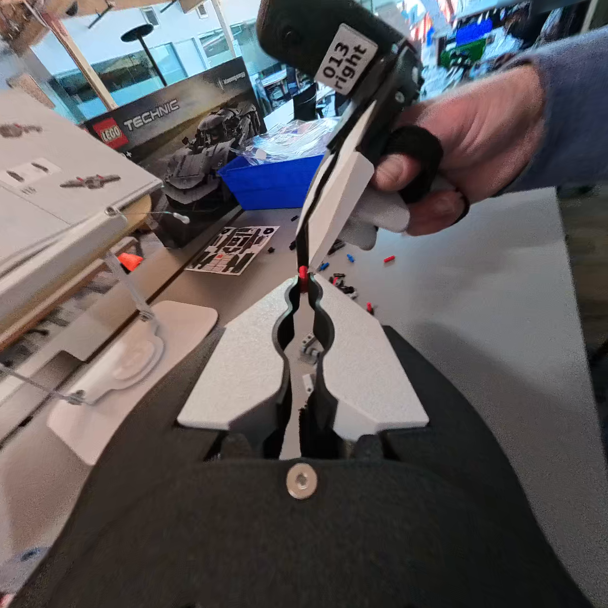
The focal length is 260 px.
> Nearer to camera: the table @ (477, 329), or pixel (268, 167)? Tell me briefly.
The nearer one is the table @ (477, 329).
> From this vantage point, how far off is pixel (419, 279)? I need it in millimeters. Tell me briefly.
The depth is 315 millimetres.
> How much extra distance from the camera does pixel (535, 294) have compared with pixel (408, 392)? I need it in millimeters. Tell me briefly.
184 millimetres farther.
